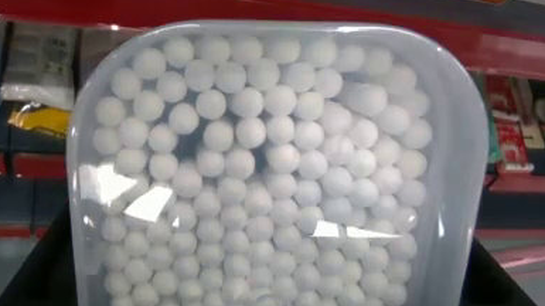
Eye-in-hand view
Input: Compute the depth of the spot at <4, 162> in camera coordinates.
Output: About 25.1 inches
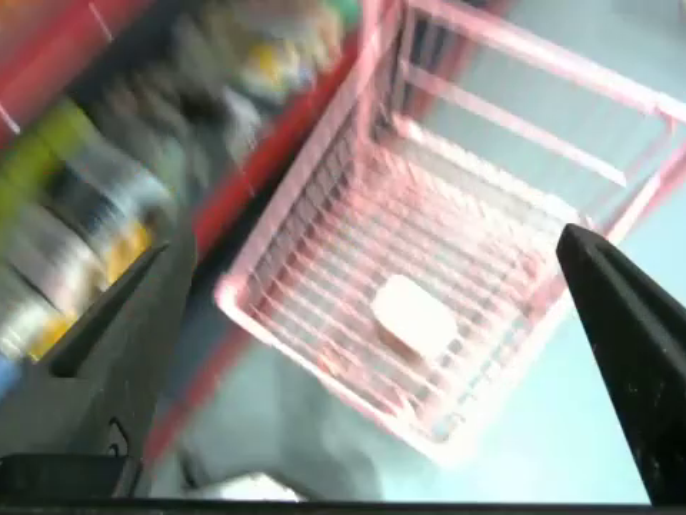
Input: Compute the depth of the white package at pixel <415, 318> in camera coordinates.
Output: About 23.4 inches
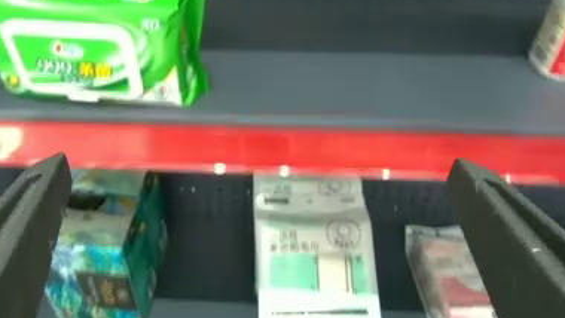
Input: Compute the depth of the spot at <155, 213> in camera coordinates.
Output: About 31.2 inches
